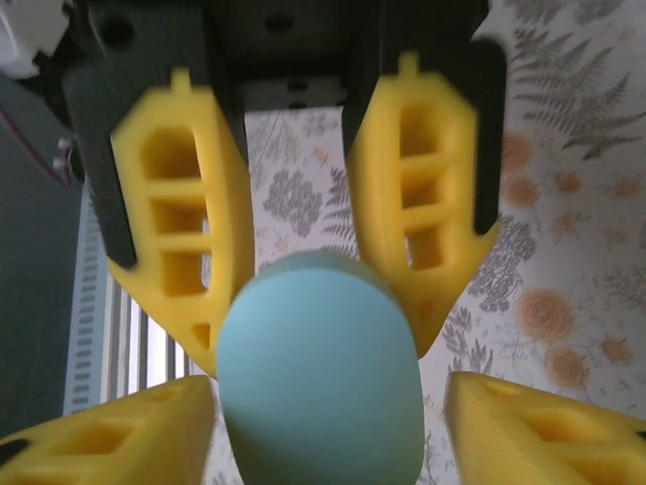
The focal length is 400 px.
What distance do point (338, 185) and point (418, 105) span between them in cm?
30.8

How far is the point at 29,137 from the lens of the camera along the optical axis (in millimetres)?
493

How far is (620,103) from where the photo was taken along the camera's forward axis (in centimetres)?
34.7

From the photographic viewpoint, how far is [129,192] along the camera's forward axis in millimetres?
74

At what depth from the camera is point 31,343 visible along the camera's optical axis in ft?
1.324

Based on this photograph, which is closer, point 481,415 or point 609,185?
point 481,415

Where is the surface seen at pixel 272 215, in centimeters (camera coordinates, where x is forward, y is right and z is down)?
(38.9, -5.3, -2.6)

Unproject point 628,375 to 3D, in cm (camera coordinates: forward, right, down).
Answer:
(28.7, 22.2, 9.8)

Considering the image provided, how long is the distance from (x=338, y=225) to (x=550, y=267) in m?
0.183

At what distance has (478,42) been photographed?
0.074 m

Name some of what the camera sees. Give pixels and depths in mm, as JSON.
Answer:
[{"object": "case", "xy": [318, 375], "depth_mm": 73}]

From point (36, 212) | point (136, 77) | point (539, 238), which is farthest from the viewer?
point (36, 212)

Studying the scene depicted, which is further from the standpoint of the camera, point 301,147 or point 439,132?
point 301,147

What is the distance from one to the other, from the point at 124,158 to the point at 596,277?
349mm

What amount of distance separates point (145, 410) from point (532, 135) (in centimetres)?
38.1

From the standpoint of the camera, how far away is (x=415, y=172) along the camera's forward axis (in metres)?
0.080

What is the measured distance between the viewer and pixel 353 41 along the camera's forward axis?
0.099 meters

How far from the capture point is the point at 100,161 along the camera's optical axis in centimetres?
7.3
